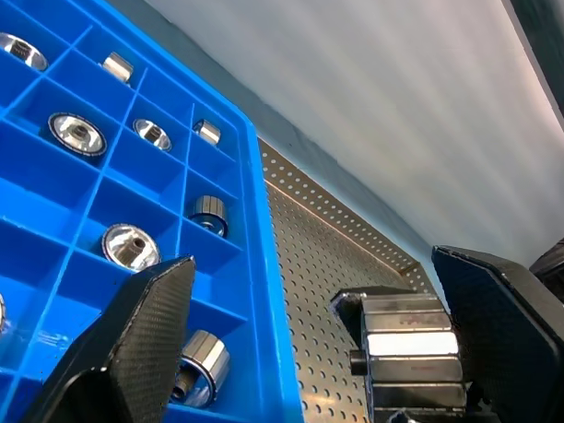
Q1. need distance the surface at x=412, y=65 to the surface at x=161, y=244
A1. That's roughly 0.594 m.

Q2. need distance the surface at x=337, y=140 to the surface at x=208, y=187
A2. That's roughly 0.528 m.

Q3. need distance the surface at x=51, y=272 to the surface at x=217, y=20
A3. That's roughly 0.510 m.

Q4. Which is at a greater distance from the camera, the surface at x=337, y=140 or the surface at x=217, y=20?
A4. The surface at x=337, y=140, it's more distant.

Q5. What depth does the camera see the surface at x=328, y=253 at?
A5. Maybe 0.512 m.

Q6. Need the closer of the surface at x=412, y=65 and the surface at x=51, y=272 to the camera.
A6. The surface at x=51, y=272, by the look of it.

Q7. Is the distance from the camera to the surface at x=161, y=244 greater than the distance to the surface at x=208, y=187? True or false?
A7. False.

